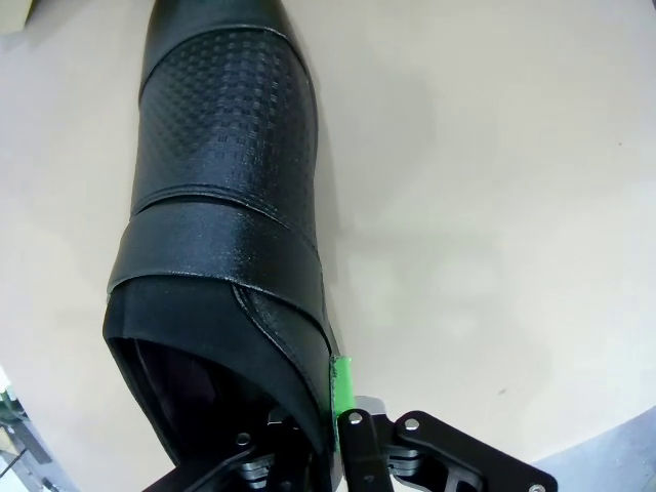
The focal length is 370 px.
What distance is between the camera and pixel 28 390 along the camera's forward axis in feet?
0.793

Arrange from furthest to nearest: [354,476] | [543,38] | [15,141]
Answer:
[15,141] > [543,38] > [354,476]

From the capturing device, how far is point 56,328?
0.220 meters

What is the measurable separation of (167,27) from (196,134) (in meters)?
0.066

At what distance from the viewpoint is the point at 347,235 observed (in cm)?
19.0

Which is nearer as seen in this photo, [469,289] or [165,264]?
[165,264]

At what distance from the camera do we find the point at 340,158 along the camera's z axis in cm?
18.1

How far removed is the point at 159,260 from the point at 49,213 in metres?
0.188

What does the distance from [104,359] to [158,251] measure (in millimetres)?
193

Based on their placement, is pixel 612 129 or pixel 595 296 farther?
pixel 595 296

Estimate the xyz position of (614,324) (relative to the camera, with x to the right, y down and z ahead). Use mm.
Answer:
(190, 47, 193)

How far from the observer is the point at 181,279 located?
0.272 feet

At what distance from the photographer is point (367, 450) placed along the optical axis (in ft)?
0.273

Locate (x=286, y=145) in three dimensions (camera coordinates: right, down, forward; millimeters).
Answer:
(-13, -33, 110)

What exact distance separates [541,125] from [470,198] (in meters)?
0.059

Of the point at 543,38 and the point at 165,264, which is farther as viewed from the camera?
the point at 543,38

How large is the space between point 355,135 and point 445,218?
0.062 metres

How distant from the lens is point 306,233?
0.111 meters

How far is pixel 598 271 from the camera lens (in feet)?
0.608

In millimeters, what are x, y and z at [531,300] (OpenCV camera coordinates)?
(117, 27, 193)

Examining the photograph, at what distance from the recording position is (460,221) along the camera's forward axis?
0.606 ft

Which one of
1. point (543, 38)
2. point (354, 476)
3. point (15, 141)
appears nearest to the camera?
point (354, 476)

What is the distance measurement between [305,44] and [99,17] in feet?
0.450
